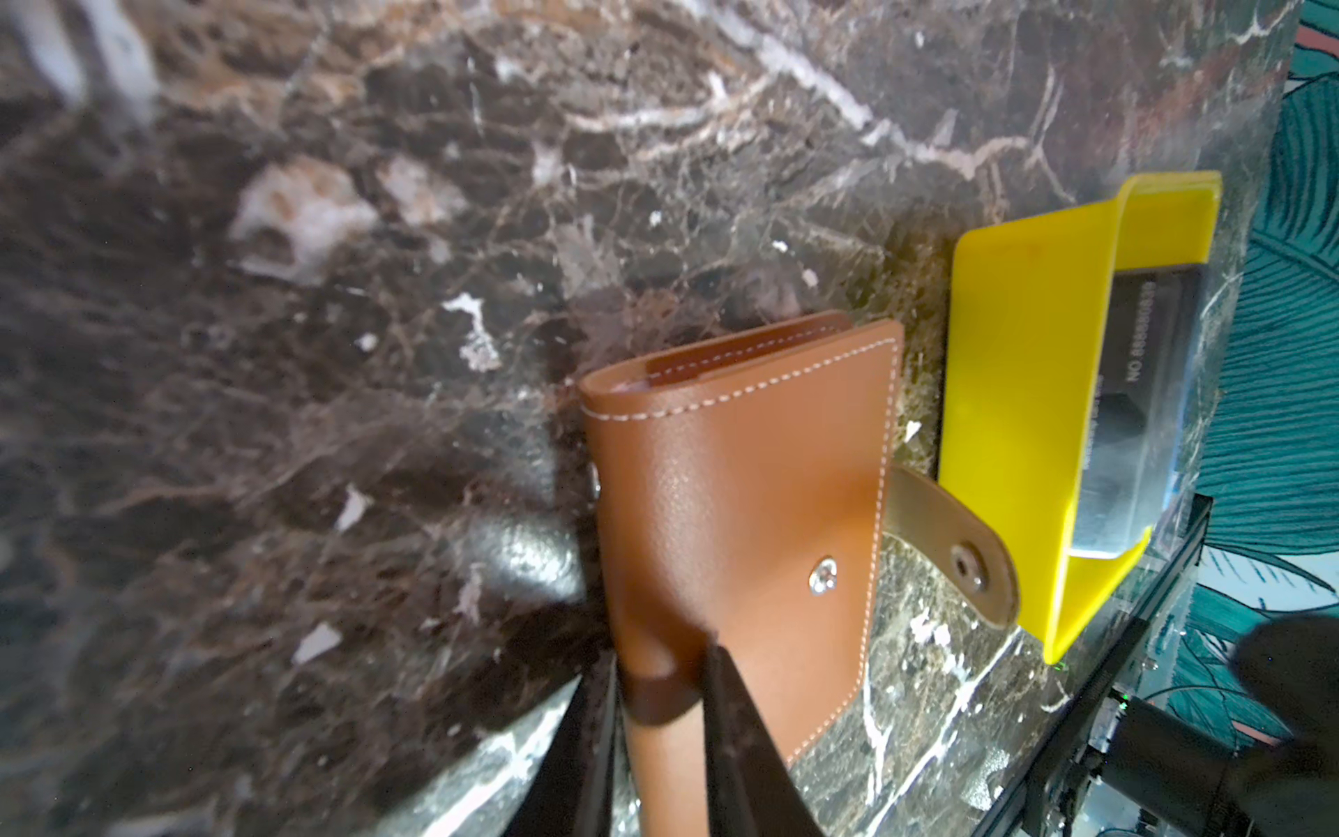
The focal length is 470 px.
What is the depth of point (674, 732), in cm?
9.4
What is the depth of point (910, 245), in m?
0.135
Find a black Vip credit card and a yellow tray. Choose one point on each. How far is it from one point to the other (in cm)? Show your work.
Black Vip credit card: pixel (1155, 298), depth ≈ 13.4 cm
Yellow tray: pixel (1034, 268), depth ≈ 12.4 cm
Offset in the image plane ≈ 4.3 cm
Depth offset = 13.4 - 12.4 = 1.0 cm
Total distance = sqrt(offset in the image plane^2 + depth offset^2) = sqrt(4.3^2 + 1.0^2) = 4.4 cm
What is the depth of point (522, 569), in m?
0.089
